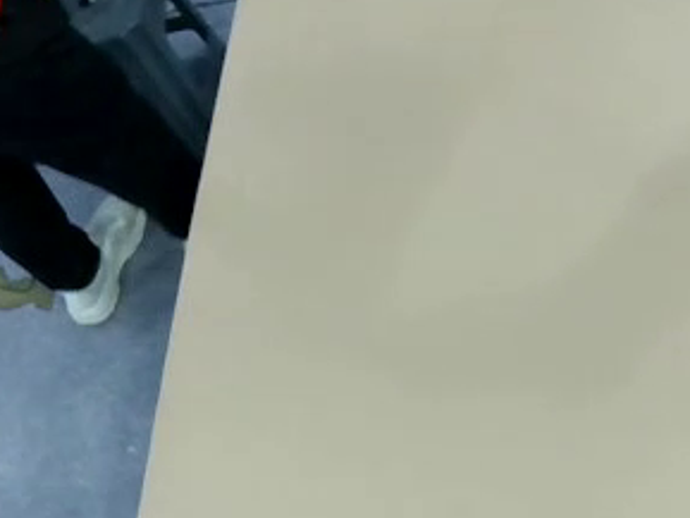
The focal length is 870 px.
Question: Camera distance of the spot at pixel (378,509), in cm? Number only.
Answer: 65.1

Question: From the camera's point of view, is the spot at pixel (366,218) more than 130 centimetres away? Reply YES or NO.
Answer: NO

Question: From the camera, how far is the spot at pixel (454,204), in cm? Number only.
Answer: 75.0

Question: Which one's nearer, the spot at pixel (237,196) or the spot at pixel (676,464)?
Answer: spot at pixel (676,464)

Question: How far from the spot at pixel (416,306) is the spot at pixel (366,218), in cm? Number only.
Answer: 9.6

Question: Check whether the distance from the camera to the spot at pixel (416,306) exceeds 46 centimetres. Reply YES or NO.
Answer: YES

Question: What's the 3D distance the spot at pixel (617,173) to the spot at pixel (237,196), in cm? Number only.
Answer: 34.4

